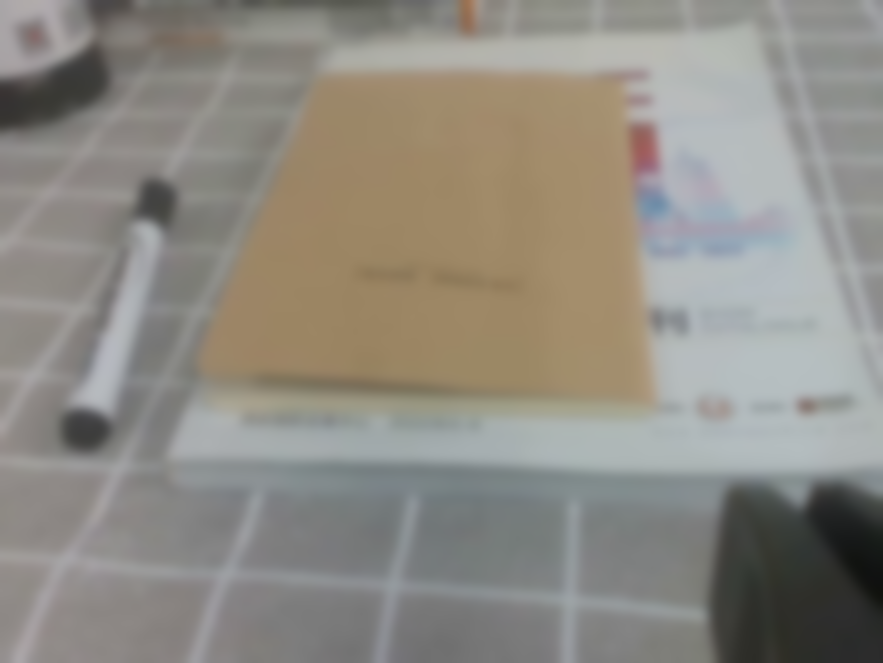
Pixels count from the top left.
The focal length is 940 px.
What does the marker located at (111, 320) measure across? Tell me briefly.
The marker located at (111, 320) is roughly 1.5 cm across.
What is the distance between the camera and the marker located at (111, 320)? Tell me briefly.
Measured from the camera, the marker located at (111, 320) is 34.1 cm away.
